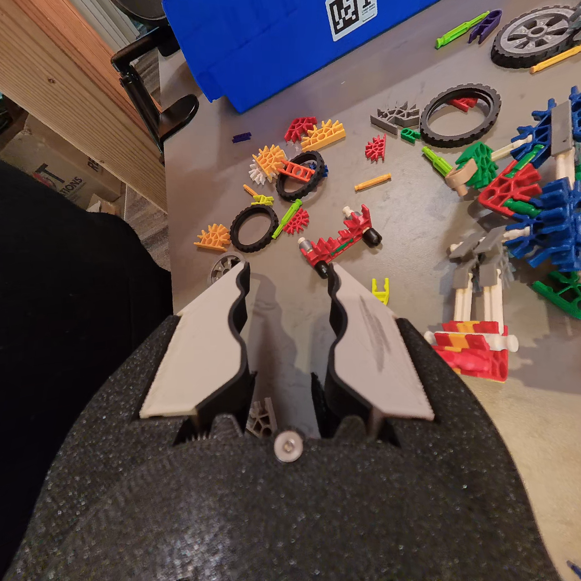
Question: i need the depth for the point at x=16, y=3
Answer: 39.4 centimeters

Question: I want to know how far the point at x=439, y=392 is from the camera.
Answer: 6.7 centimeters

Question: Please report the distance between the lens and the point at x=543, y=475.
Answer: 9.9 centimeters

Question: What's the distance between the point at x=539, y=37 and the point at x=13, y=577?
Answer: 32.0 centimeters

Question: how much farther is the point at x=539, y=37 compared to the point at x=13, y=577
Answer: 12.1 centimeters

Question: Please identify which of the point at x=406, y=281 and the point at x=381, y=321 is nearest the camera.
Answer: The point at x=381, y=321

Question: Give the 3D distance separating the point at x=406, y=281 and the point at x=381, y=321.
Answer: 6.8 centimeters

